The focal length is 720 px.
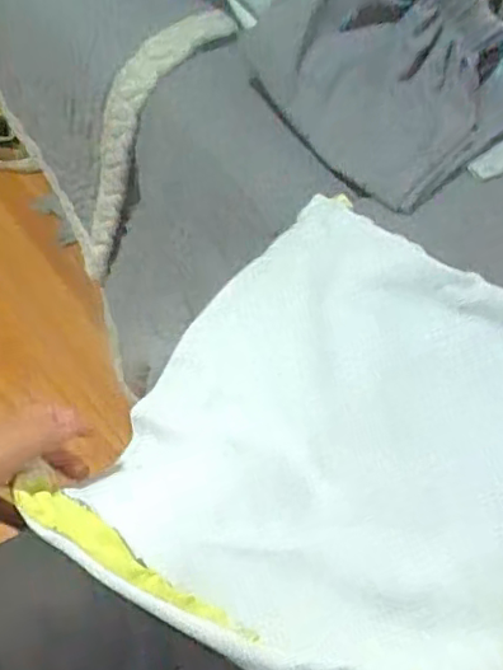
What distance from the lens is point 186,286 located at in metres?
0.81

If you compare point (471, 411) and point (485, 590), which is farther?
point (471, 411)

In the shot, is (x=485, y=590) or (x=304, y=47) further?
(x=304, y=47)

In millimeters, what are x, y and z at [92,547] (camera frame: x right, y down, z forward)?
(-91, 121, 400)

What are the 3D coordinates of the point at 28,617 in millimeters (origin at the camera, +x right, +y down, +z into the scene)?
(-125, 158, 386)

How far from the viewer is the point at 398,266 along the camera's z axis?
542 mm

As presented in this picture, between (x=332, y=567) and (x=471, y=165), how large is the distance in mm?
361

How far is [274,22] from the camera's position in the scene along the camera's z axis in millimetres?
647

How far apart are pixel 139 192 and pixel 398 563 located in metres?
0.51

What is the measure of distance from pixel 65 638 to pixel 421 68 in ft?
1.74

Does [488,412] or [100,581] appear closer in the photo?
[100,581]

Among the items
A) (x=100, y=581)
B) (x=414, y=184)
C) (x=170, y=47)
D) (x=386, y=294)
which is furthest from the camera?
(x=170, y=47)

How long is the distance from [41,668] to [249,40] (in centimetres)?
53.8

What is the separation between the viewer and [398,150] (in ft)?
2.07

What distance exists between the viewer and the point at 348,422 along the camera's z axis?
50.0 cm

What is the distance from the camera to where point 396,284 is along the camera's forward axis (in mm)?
536

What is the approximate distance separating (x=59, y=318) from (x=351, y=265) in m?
0.65

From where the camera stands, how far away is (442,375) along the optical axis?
19.74 inches

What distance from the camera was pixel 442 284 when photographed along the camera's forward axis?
53.0cm

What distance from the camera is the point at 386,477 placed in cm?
48.1

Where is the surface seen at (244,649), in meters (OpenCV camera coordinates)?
(-0.004, 0.174, 0.388)

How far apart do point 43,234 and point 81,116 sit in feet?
1.07

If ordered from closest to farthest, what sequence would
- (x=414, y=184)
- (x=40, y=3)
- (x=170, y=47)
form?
(x=414, y=184)
(x=170, y=47)
(x=40, y=3)
